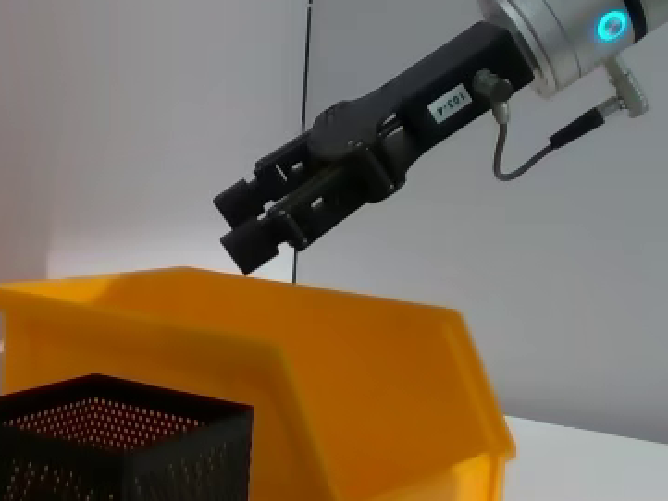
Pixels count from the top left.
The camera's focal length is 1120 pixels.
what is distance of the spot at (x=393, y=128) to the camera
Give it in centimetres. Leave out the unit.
48.9
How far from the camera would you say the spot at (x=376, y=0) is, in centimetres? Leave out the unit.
89.0
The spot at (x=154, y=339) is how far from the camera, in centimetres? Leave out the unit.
46.9
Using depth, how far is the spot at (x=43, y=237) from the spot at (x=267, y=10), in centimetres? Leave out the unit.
29.2
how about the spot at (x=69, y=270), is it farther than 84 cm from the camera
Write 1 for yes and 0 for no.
0
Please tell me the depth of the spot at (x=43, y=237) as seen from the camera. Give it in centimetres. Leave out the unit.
64.9
